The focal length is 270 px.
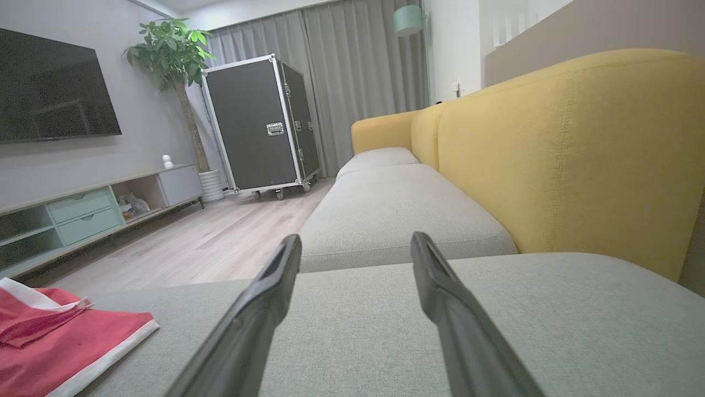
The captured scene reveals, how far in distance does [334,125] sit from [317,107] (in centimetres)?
30.2

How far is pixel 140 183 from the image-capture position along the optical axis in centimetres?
240.7

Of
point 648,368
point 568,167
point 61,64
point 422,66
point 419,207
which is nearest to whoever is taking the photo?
point 648,368

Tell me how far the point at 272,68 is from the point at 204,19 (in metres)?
1.83

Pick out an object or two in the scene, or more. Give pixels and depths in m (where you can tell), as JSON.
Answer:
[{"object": "garment", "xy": [49, 342]}, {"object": "black wheeled case", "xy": [259, 127], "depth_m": 2.540}, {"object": "TV cabinet", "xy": [82, 215], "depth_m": 1.755}]

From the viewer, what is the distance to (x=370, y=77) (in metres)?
3.31

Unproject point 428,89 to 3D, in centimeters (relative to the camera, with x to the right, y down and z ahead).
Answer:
(92.4, -159.2, 328.6)

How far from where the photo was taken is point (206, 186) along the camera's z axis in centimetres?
308.6

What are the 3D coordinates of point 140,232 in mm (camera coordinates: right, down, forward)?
(-1903, 108, 2396)

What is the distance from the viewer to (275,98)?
244.4cm

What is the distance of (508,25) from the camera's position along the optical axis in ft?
4.71

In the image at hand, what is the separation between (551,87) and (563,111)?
2.50 inches

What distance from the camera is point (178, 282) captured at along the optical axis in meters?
1.35

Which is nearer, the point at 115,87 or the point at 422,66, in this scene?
the point at 115,87

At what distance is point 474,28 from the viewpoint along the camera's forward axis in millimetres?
1579

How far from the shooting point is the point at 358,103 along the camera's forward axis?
3.42 m

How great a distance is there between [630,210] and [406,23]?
2.90m

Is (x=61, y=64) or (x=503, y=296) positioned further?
(x=61, y=64)
